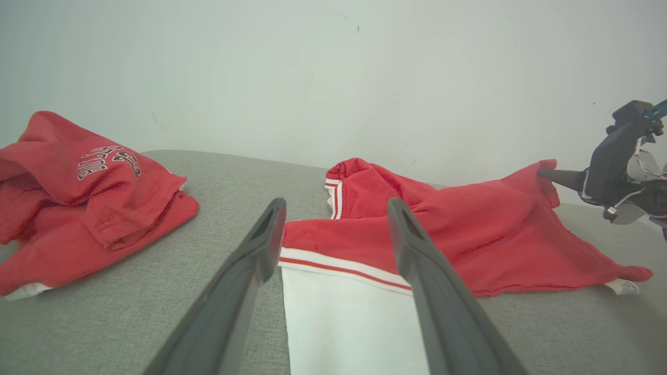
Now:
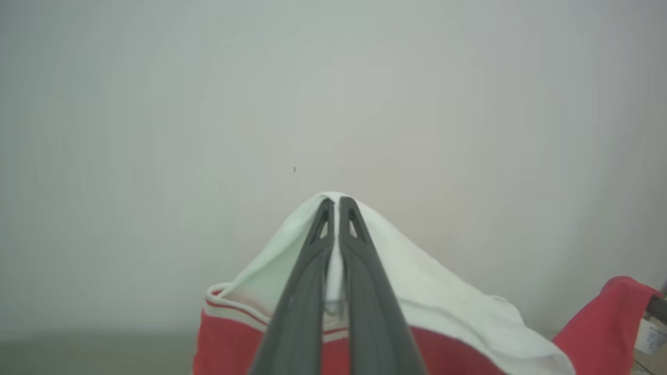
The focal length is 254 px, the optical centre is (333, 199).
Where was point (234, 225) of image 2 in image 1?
[315, 68]
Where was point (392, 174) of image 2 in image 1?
[444, 20]
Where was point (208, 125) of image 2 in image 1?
out of view
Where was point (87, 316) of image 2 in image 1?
[218, 141]
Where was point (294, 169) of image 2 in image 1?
[360, 16]
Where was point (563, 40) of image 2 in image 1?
out of view
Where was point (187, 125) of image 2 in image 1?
out of view
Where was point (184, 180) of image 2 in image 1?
[280, 28]
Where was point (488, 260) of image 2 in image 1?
[541, 119]
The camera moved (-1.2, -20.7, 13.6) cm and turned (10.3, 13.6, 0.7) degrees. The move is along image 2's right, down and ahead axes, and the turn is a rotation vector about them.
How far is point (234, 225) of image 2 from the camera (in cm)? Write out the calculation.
In image 1: (315, 68)
Lens distortion: small
Without the rotation = (315, 68) rotated by (-10.3, -13.6, -0.7) degrees = (254, 118)
Parallax in y = 118 - 225 = -107 px
Pixels from centre = 118 - 199 = -81 px
Depth = (focal length * move down - pixels from centre * move ahead) / parallax = (254 * (-20.7) - (-81) * 13.6) / (-107) = (-5257.8 - (-1101.6)) / (-107) = -4156.2 / (-107) = 38.8 cm
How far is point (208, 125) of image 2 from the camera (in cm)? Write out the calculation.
In image 1: out of view, so can't triangulate
Depth ~ 33.3 cm
